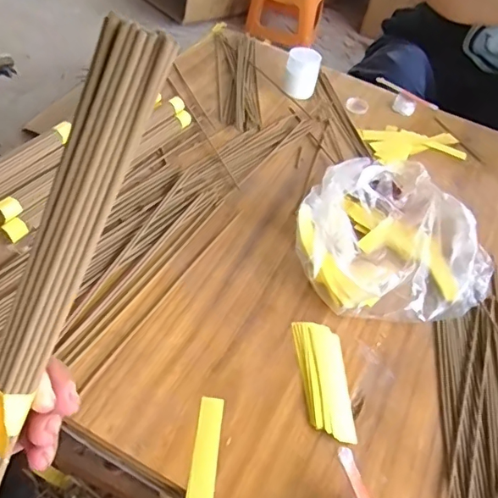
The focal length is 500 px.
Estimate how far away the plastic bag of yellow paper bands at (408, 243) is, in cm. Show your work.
Edges: (297, 256), (490, 256)
Real size ~ 22.7 cm
Size in pixels = 490 - 297 = 193 px
Distance from the camera = focal length * real size / size in pixels = 500 * 22.7 / 193 = 58.8 cm
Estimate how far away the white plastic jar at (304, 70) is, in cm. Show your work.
Edges: (307, 47), (295, 99)
Real size ~ 9.1 cm
Size in pixels = sqrt((307 - 295)**2 + (99 - 47)**2) = 53 px
Distance from the camera = focal length * real size / size in pixels = 500 * 9.1 / 53 = 85.8 cm
